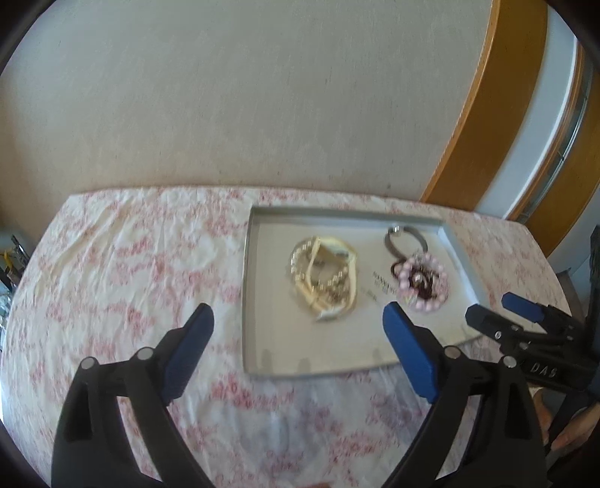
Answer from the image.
(1) What depth would a depth sensor at the camera report for the tray at (x=259, y=349)? [inches] Number only.
Solution: 7.5
(2) Determine whether pixel (x=477, y=142) is positioned at a distance of less than 7.6 in from the camera.
Solution: No
(3) How much distance separates the camera from pixel (x=316, y=221)? [inches] Number only.
Solution: 11.5
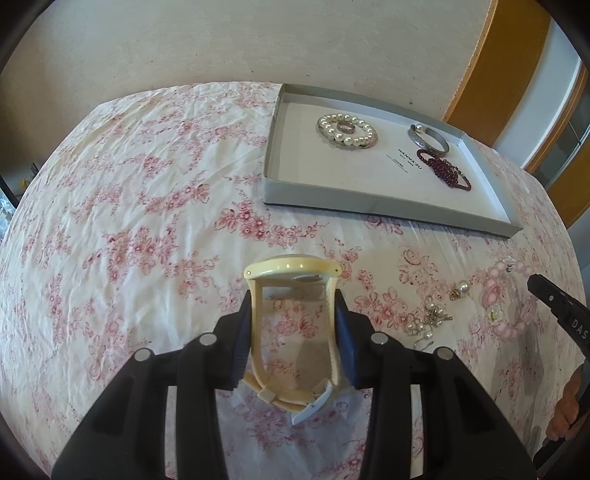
(4) What depth would a depth sensor at the camera report for the grey tray at (x=368, y=199)? [inches] Number only.
Solution: 6.1
(5) Determine whether pixel (x=468, y=137) is positioned at a distance of less than 20 in from the camera.
Solution: Yes
(6) How much distance separates the camera from pixel (x=446, y=317)? [inches] Number only.
Solution: 5.3
